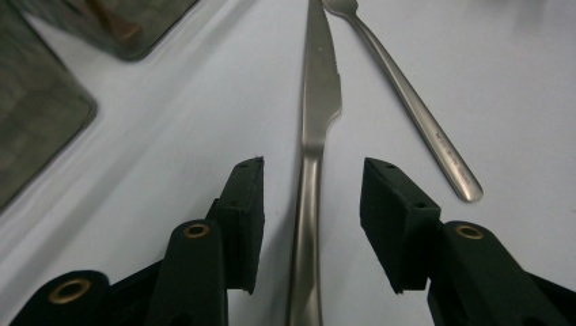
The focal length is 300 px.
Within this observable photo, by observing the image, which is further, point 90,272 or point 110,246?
point 110,246

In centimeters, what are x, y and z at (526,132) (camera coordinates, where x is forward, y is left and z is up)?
(16.7, -13.6, 1.7)

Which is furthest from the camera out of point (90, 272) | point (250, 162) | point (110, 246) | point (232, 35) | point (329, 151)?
point (232, 35)

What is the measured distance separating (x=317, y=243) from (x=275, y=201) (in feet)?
0.09

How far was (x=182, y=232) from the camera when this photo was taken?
0.07 metres

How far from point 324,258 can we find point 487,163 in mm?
103

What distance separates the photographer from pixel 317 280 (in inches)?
4.95

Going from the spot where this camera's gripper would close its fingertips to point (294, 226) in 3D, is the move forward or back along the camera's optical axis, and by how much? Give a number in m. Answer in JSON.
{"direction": "forward", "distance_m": 0.021}

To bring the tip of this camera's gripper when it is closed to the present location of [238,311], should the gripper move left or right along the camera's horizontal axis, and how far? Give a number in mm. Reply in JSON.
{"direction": "left", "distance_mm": 30}

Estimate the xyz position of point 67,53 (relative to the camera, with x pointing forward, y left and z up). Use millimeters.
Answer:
(159, 120, 59)

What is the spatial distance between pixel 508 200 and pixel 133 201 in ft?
0.60

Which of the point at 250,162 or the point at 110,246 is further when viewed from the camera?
the point at 110,246

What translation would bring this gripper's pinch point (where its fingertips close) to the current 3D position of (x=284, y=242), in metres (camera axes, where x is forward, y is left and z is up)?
(0.018, 0.011, -0.028)

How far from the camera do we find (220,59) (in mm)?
167

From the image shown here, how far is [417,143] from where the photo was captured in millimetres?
158

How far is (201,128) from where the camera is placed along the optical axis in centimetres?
14.9

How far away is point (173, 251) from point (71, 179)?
4.10 inches

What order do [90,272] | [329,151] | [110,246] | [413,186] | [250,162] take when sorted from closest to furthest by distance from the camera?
[90,272], [413,186], [250,162], [110,246], [329,151]

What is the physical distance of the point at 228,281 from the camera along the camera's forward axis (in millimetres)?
75

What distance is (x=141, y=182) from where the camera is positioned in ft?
0.45

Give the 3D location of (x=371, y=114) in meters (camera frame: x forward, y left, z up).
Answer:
(0.162, -0.046, 0.026)

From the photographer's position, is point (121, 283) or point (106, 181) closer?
point (121, 283)

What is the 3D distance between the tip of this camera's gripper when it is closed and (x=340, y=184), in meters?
0.04

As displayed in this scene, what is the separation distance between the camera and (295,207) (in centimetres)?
13.8

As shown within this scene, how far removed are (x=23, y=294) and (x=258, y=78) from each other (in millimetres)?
140

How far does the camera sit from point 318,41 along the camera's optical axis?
17.5 cm

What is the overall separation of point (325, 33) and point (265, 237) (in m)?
0.13
